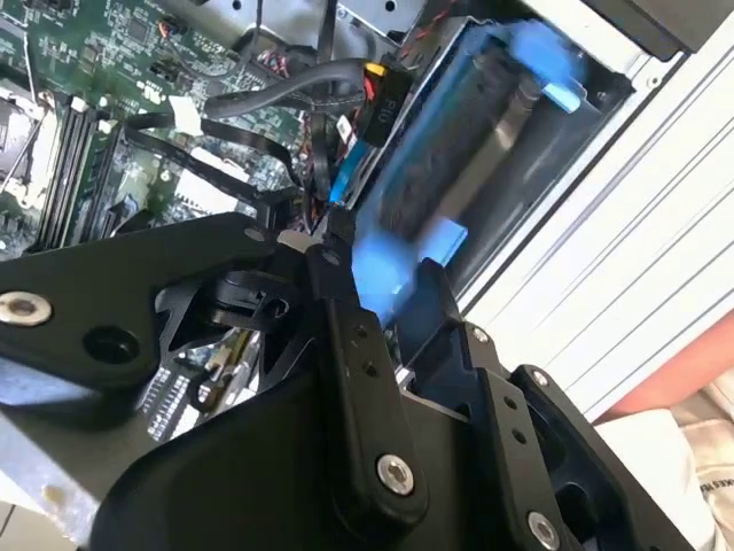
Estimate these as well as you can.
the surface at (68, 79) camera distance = 31.4 centimetres
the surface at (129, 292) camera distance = 7.6 centimetres
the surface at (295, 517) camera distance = 6.0 centimetres
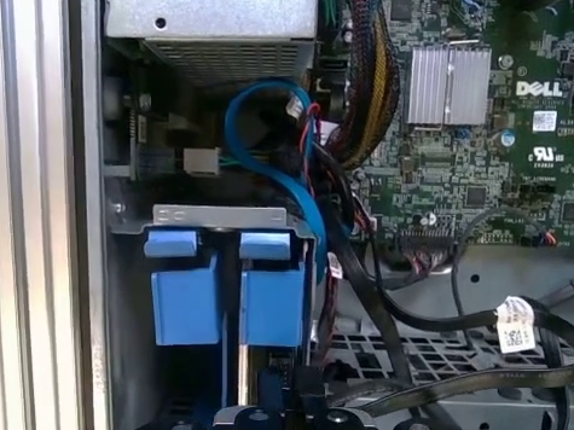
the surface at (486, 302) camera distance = 31.6 centimetres
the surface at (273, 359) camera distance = 16.8 centimetres
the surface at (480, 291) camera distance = 31.5 centimetres
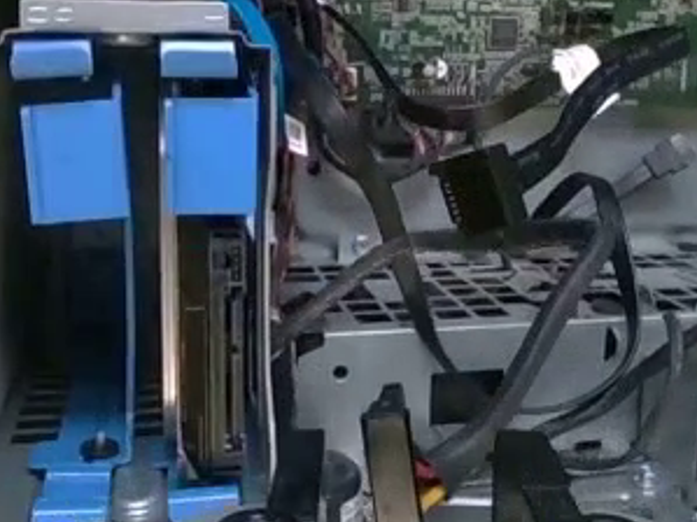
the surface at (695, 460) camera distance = 27.3 centimetres
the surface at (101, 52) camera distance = 20.0 centimetres
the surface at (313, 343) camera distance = 28.0 centimetres
